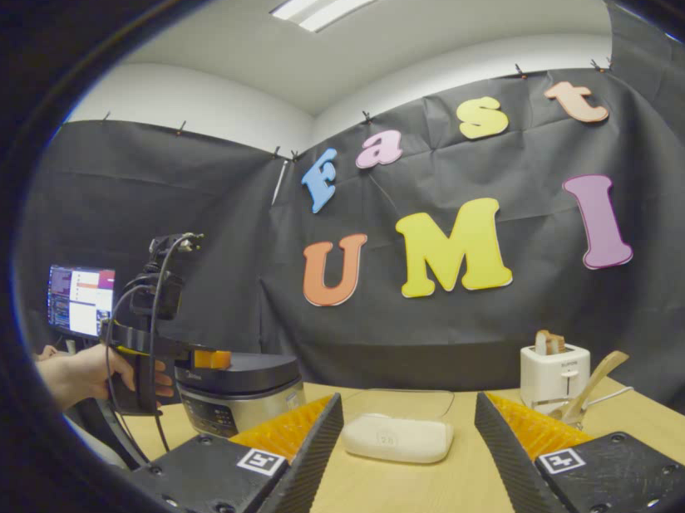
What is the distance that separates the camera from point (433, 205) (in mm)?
889

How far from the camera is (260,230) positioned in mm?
1450

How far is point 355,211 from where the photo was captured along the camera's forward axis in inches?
44.38

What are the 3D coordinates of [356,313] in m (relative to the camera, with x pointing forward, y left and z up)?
(0.964, -0.047, -0.229)

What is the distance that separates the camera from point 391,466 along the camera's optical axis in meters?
0.306

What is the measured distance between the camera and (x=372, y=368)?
880 millimetres

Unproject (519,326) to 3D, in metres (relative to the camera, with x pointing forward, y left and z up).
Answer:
(0.603, -0.476, -0.204)

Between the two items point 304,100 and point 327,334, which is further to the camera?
point 304,100

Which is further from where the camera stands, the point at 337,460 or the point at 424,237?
the point at 424,237

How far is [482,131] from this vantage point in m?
0.860

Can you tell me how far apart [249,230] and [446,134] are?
42.16 inches

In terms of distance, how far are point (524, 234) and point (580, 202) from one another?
0.213 meters

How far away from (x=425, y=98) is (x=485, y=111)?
35.5 centimetres

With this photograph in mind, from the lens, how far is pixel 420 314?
0.810m

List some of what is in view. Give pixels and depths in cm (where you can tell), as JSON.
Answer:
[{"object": "wooden spoon", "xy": [595, 377], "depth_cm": 20.8}, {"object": "white glasses case", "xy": [396, 437]}, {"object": "rice cooker", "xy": [242, 389], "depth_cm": 36.6}]

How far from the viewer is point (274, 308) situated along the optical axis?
125.7 centimetres

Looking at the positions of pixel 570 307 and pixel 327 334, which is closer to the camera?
pixel 570 307

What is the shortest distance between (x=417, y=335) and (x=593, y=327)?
53.8 cm
